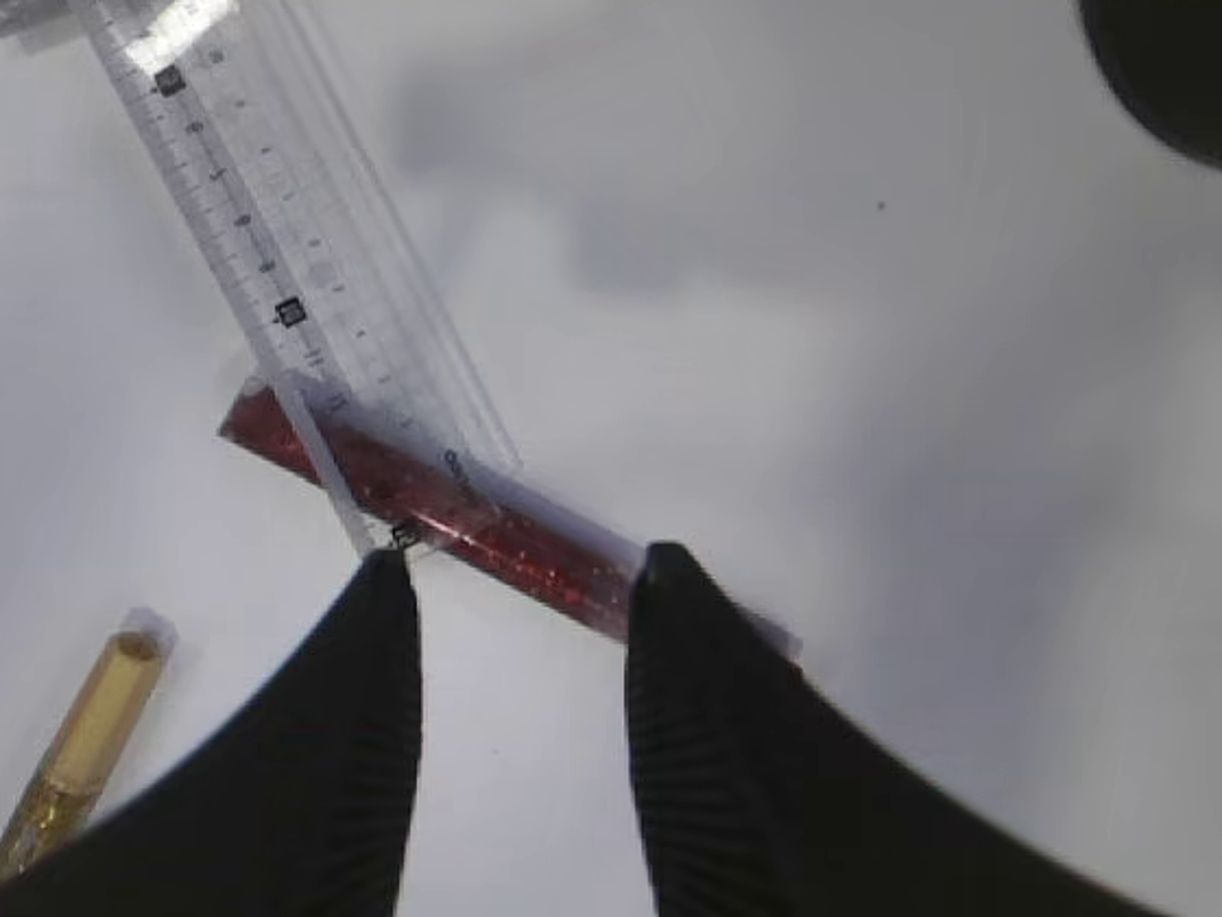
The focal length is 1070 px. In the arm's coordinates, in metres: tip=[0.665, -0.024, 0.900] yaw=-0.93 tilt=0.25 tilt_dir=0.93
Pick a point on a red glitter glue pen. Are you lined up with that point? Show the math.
Red glitter glue pen: at (481, 527)
Going straight down, the gripper lands at: (544, 381)
Gap right in the image ≈ -0.013 m
Gap up in the image ≈ -0.029 m
Image right, in the arm's axes = (cos(yaw), sin(yaw)) = (cos(-0.93), sin(-0.93)) = (0.598, -0.802)
Image up, in the arm's axes = (-sin(yaw), cos(yaw)) = (0.802, 0.598)
Move = gap right × image right + gap up × image up = -0.013 × (0.598, -0.802) + (-0.029) × (0.802, 0.598) = (-0.031, -0.007) m
New position = tip + move = (0.665, -0.024) + (-0.031, -0.007) = (0.634, -0.031) m
Length of the move = √((-0.031)² + (-0.007)²) = 0.032 m
Lined up (within 0.02 m)? 0.032 ≥ 0.02, so no
